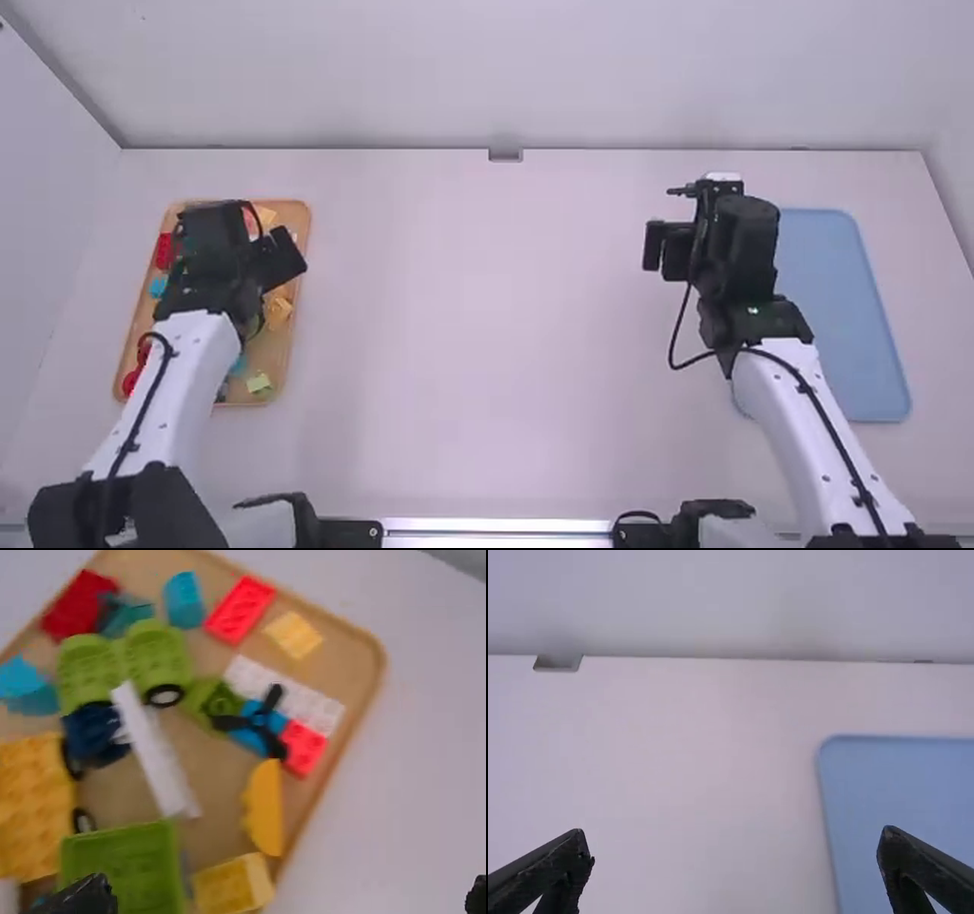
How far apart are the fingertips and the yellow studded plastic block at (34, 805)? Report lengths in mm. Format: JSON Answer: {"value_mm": 216}
